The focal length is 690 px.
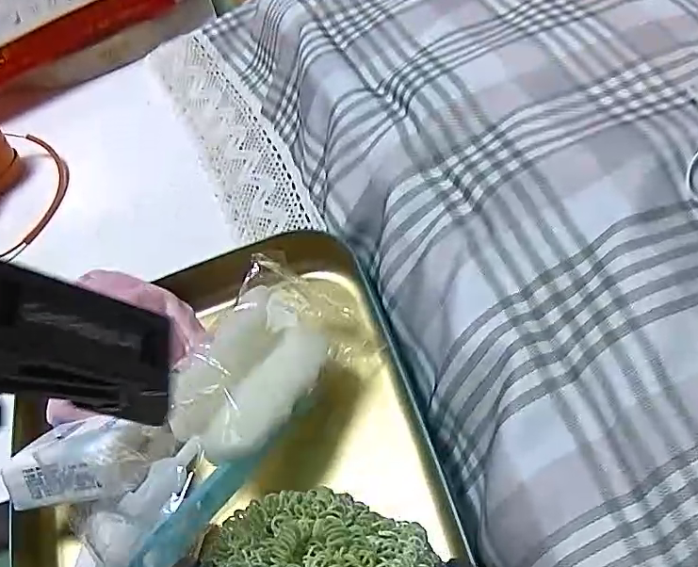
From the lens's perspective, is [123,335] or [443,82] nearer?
[123,335]

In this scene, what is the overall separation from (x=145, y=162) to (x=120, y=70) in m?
0.174

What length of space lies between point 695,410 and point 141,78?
0.555 meters

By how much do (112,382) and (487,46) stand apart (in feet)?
0.993

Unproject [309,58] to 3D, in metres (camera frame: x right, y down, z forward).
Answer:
(-0.024, -0.146, 0.439)

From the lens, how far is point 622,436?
225 mm

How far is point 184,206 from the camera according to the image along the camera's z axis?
48.0 centimetres

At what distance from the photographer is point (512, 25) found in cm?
38.0

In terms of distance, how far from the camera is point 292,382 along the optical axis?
30.6cm

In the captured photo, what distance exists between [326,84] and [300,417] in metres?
0.204

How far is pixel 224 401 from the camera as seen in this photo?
294 mm

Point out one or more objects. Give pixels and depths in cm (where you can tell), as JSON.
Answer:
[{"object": "tray", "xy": [397, 385]}, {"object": "sponge", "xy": [254, 376], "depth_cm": 30.6}, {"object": "checked bedspread", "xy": [688, 348], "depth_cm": 23.4}]

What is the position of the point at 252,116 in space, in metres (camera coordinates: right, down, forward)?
(-0.069, -0.125, 0.509)

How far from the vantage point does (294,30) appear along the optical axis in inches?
18.40

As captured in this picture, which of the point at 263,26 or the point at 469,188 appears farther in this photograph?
the point at 263,26

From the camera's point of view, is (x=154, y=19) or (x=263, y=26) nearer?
(x=263, y=26)

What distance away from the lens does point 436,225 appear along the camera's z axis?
0.319 meters

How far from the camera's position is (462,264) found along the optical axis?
0.296m
